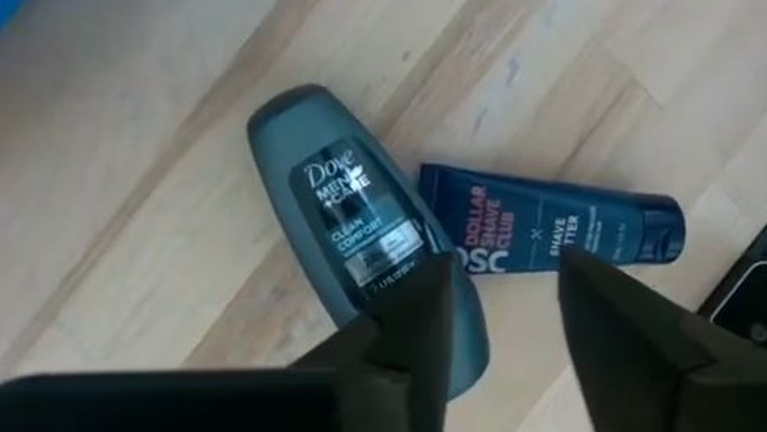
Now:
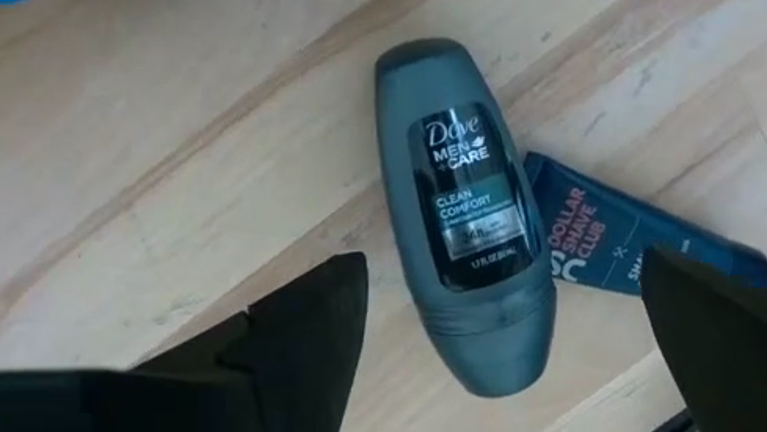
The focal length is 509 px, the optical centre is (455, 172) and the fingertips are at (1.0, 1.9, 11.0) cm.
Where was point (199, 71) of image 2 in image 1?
[86, 174]
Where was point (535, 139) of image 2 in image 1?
[426, 151]
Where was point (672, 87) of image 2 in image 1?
[542, 69]
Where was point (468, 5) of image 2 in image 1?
[324, 46]
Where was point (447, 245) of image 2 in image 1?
[353, 274]
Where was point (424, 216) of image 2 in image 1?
[324, 253]
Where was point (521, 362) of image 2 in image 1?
[464, 358]
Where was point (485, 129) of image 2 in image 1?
[364, 157]
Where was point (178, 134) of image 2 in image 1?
[82, 238]
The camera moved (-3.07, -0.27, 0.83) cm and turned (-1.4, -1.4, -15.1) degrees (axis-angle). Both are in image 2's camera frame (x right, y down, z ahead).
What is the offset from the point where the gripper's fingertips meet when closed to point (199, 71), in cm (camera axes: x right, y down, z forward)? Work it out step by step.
Match in image 1: (86, 174)
Lens distortion: small
Corrected for the turn = (86, 174) rotated by (1.4, 1.4, 15.1) degrees = (117, 69)
Disparity in x = 117 - 199 = -82 px
Pixels from centre = 117 - 455 = -338 px
Depth = (focal length * move right - pixels from centre * move ahead) / disparity = (509 * (-3.07) - (-338) * 0.83) / (-82) = (-1562.63 - (-280.54)) / (-82) = -1282.09 / (-82) = 15.6 cm
Right of the camera = (x - centre x) * depth / focal length = (199 - 455) * 15.6 / 509 = -7.8 cm
Down from the camera = (y - centre y) * depth / focal length = (71 - 172) * 15.6 / 509 = -3.1 cm
From the fingertips = (right, down, depth) - fingertips = (-7.8, -3.1, 15.6) - (1.0, 1.9, 11.0) = (-8.8, -5.0, 4.6) cm
If I closed now, would that point be between the fingertips? no
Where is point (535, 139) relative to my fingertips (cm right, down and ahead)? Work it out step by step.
Match in image 1: (426, 151)
Lens distortion: small
Corrected for the turn = (426, 151) rotated by (1.4, 1.4, 15.1) degrees = (446, 133)
Disparity in x = 446 - 535 = -89 px
Pixels from centre = 446 - 455 = -9 px
Depth = (focal length * move right - pixels from centre * move ahead) / disparity = (509 * (-3.07) - (-9) * 0.83) / (-89) = (-1562.63 - (-7.47)) / (-89) = -1555.16 / (-89) = 17.5 cm
Right of the camera = (x - centre x) * depth / focal length = (535 - 455) * 17.5 / 509 = 2.8 cm
Down from the camera = (y - centre y) * depth / focal length = (139 - 172) * 17.5 / 509 = -1.1 cm
From the fingertips = (right, down, depth) - fingertips = (2.8, -1.1, 17.5) - (1.0, 1.9, 11.0) = (1.8, -3.0, 6.5) cm
If I closed now, would that point be between the fingertips? no
